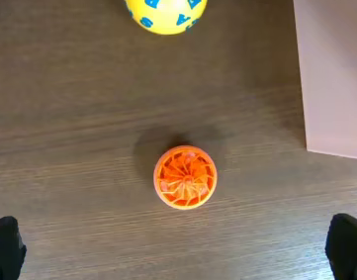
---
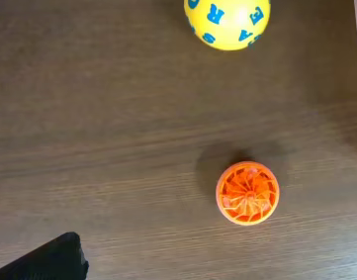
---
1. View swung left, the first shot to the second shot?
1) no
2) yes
2) yes
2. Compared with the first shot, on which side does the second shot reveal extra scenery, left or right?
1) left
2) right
1) left
